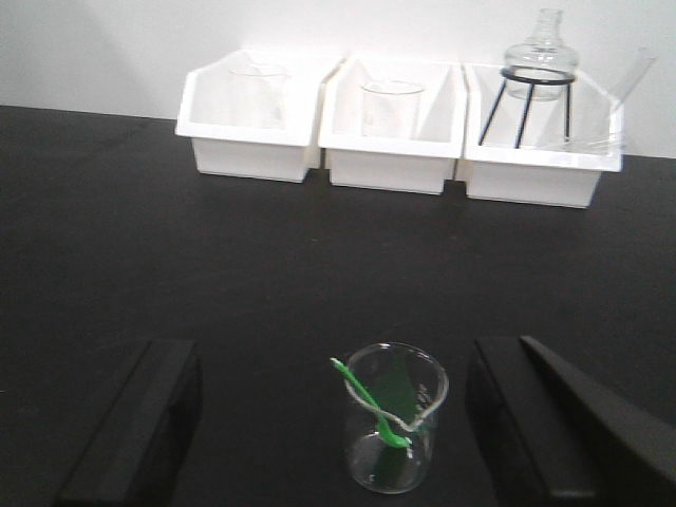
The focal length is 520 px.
is the point at (x=70, y=136) behind the point at (x=337, y=226) depth-wise
(yes/no)
Answer: Yes.
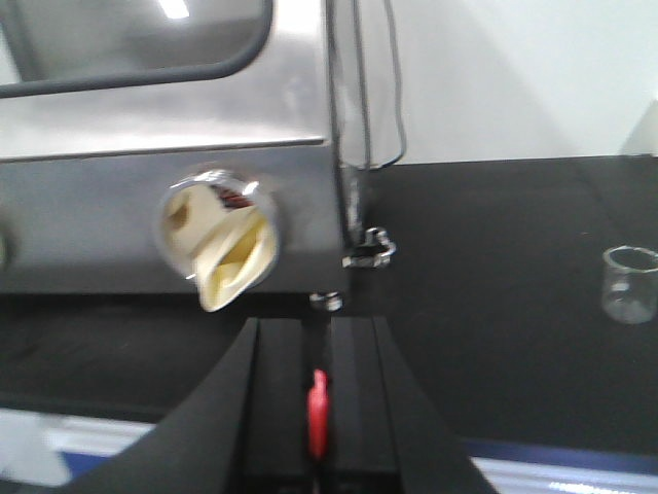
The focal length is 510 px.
is the point at (x=125, y=433) behind the point at (x=415, y=471) depth-wise
(yes/no)
Answer: Yes.
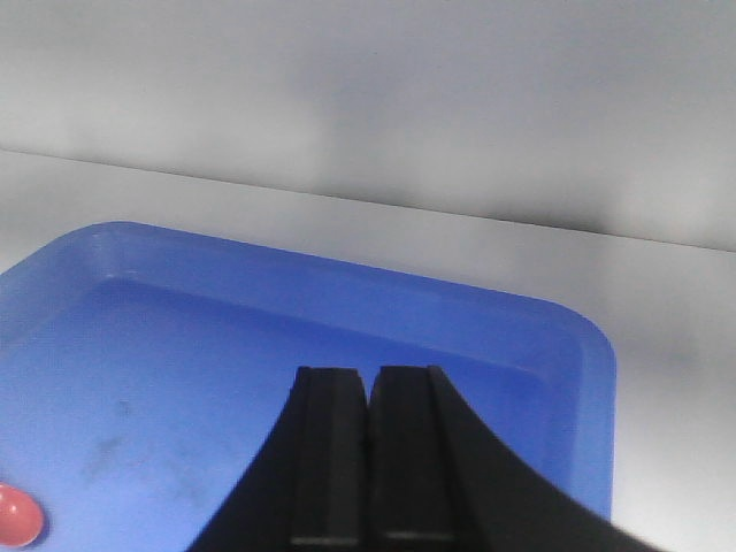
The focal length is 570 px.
is the point at (x=393, y=71) behind the point at (x=224, y=294) depth-wise
(yes/no)
Answer: Yes.
